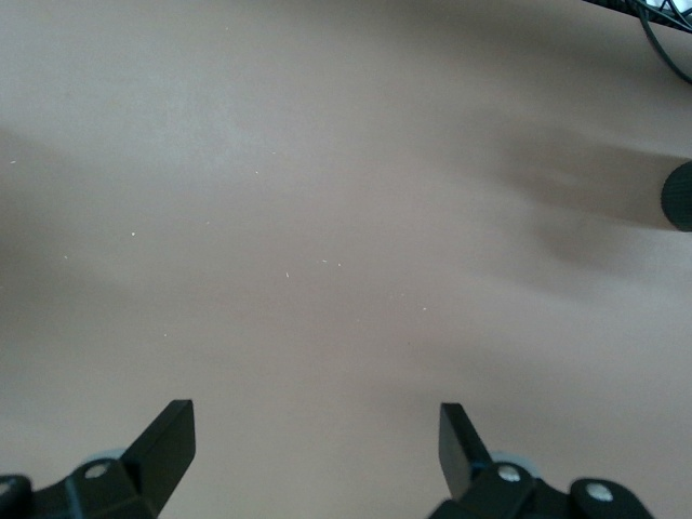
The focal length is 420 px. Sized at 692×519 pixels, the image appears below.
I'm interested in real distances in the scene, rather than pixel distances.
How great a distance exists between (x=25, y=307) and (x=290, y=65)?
50.0cm

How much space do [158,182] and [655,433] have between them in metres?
0.775

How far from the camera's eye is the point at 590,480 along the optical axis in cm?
9.8

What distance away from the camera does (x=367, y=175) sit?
0.557 metres

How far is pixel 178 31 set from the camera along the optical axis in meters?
0.543

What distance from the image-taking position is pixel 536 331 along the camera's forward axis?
22.63 inches

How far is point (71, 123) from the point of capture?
1.831ft

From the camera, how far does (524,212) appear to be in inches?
21.97

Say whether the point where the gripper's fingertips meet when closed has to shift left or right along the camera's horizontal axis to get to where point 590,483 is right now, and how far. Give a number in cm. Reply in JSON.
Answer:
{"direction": "right", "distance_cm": 6.9}

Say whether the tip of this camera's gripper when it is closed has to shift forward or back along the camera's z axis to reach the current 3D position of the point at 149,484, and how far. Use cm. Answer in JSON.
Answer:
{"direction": "back", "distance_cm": 4.7}

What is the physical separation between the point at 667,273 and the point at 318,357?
0.490 meters

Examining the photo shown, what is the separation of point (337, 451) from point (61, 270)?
46.6 centimetres

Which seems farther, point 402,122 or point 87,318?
point 87,318

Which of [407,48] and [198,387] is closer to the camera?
[407,48]

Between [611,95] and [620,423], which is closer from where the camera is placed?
[611,95]

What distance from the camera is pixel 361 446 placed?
0.598 metres

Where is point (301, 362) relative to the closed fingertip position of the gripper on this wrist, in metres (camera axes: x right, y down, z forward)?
(-0.056, 0.083, 0.423)

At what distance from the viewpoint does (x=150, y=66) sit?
1.798 feet

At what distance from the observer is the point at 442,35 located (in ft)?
1.760

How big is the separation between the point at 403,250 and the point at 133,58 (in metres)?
0.439

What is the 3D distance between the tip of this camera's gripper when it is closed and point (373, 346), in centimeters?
42.5

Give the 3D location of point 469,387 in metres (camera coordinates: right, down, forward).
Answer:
(0.170, 0.177, 0.585)

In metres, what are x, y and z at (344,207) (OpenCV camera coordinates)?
(-0.006, -0.073, 0.562)

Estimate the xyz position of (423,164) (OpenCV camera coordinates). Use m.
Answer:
(0.099, -0.128, 0.554)

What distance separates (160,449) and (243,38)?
55.0 cm
